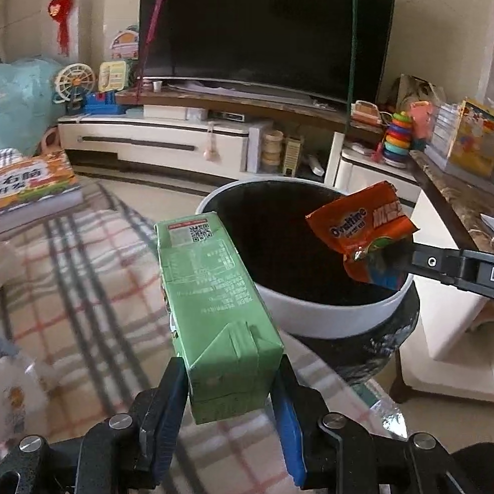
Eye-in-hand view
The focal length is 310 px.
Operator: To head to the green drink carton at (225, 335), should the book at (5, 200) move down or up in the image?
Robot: Down.
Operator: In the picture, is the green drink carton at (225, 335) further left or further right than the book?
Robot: Right.
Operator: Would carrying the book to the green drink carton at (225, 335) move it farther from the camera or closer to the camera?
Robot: Closer.
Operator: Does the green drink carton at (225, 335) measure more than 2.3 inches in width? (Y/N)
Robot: N.
